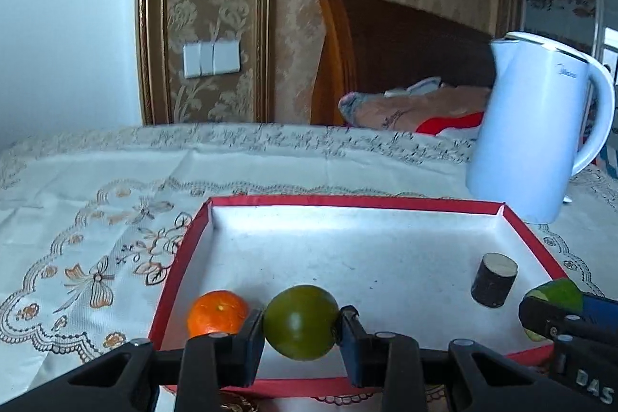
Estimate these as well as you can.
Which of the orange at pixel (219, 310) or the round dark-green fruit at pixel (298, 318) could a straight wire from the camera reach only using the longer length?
The orange.
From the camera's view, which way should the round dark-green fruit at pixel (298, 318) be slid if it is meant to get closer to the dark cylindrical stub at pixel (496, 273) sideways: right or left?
Right.
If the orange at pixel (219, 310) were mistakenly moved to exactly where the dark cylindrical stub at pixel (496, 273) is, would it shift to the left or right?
Right.
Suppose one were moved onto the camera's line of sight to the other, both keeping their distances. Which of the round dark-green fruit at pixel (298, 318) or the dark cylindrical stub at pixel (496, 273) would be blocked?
The dark cylindrical stub.
